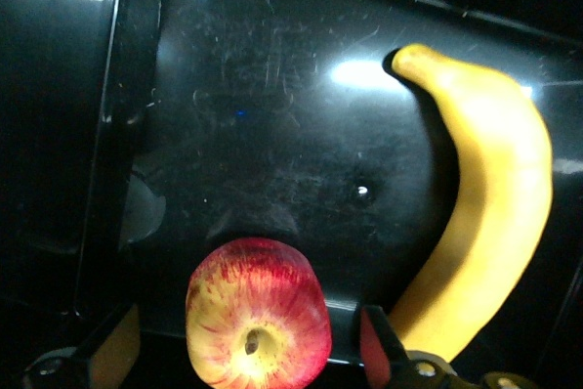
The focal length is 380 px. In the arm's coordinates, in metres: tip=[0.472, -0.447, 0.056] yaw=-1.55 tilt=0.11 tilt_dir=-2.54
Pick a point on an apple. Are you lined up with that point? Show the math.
Apple: pixel (257, 320)
Where the gripper would land: (249, 326)
Offset right in the image ~ 0.003 m
Offset up in the image ~ 0.007 m
Image right, in the arm's axes = (cos(yaw), sin(yaw)) = (cos(-1.55), sin(-1.55)) = (0.021, -1.000)
Image up, in the arm's axes = (-sin(yaw), cos(yaw)) = (1.000, 0.021)
Move = offset right * image right + offset up * image up = 0.003 * (0.021, -1.000) + 0.007 * (1.000, 0.021) = (0.007, -0.003) m
New position = tip + move = (0.472, -0.447) + (0.007, -0.003) = (0.479, -0.450) m
Distance to move = sqrt(0.007**2 + (-0.003)**2) = 0.008 m
Lined up (within 0.02 m)? 0.008 < 0.02, so yes
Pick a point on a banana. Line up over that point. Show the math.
Banana: pixel (485, 207)
Where the gripper would land: (249, 326)
Offset right in the image ~ 0.117 m
Offset up in the image ~ 0.044 m
Image right, in the arm's axes = (cos(yaw), sin(yaw)) = (cos(-1.55), sin(-1.55)) = (0.021, -1.000)
Image up, in the arm's axes = (-sin(yaw), cos(yaw)) = (1.000, 0.021)
Move = offset right * image right + offset up * image up = 0.117 * (0.021, -1.000) + 0.044 * (1.000, 0.021) = (0.046, -0.116) m
New position = tip + move = (0.472, -0.447) + (0.046, -0.116) = (0.518, -0.563) m
Distance to move = sqrt(0.046**2 + (-0.116)**2) = 0.125 m
Lined up to begin with (within 0.02 m)? 0.125 >= 0.02, so no
